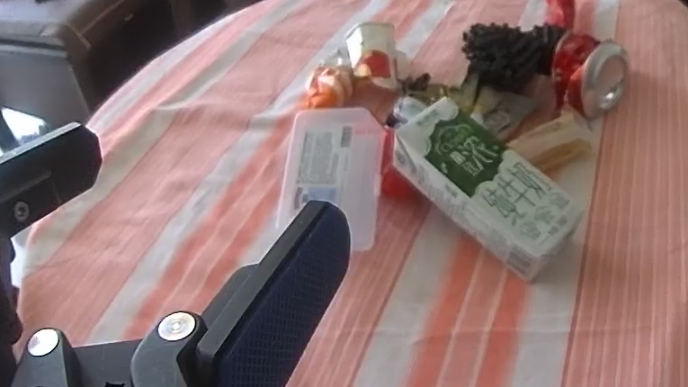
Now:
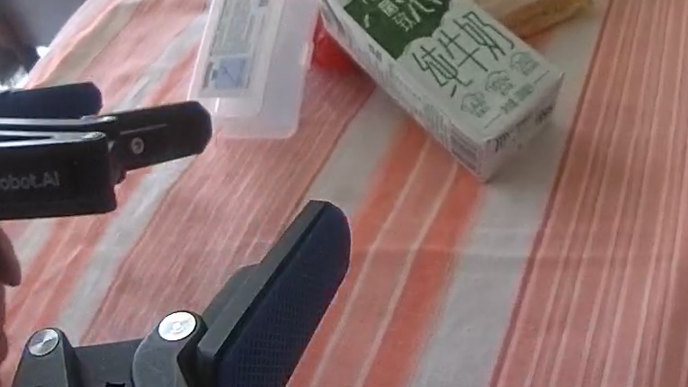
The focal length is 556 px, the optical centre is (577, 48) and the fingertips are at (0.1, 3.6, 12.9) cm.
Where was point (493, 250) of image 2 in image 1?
[543, 328]
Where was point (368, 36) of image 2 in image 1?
[446, 179]
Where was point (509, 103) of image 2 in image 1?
[552, 229]
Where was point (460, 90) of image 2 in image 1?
[518, 220]
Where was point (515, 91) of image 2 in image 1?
[556, 220]
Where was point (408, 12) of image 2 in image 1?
[473, 161]
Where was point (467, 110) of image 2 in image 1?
[525, 234]
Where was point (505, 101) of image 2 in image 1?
[550, 227]
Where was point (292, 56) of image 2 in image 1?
[367, 186]
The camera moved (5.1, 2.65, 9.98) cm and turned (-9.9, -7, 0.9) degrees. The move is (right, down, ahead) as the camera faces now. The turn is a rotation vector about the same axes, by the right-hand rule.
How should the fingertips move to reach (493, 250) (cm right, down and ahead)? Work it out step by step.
Match in image 1: (543, 328)
Lens distortion: significant, but it mostly cancels in the depth
Without the rotation = (543, 328) rotated by (9.9, 7, -0.9) degrees = (615, 216)
Parallax in x = 615 − 493 = 122 px
Pixels from centre = 615 − 577 = 38 px
Depth = (focal length × move right − pixels from centre × move ahead) / parallax = (556 × 5.1 − 38 × 9.98) / 122 = (2835.6 − 379.24) / 122 = 2456.36 / 122 = 20.1 cm
Right of the camera ≈ -3.3 cm
Down from the camera ≈ 7.7 cm
Offset = (right, down, depth) − fingertips = (-3.3, 7.7, 20.1) − (0.1, 3.6, 12.9) = (-3.4, 4.1, 7.2) cm
Between the fingers? no
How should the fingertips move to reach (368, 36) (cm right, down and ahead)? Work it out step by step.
Match in image 1: (446, 179)
Lens distortion: small
Without the rotation = (446, 179) rotated by (9.9, 7, -0.9) degrees = (520, 80)
Parallax in x = 520 − 368 = 152 px
Pixels from centre = 520 − 577 = -57 px
Depth = (focal length × move right − pixels from centre × move ahead) / parallax = (556 × 5.1 − (-57) × 9.98) / 152 = (2835.6 − (-568.86)) / 152 = 3404.46 / 152 = 22.4 cm
Right of the camera ≈ -8.9 cm
Down from the camera ≈ -0.5 cm
Offset = (right, down, depth) − fingertips = (-8.9, -0.5, 22.4) − (0.1, 3.6, 12.9) = (-9.0, -4.1, 9.5) cm
Between the fingers? no
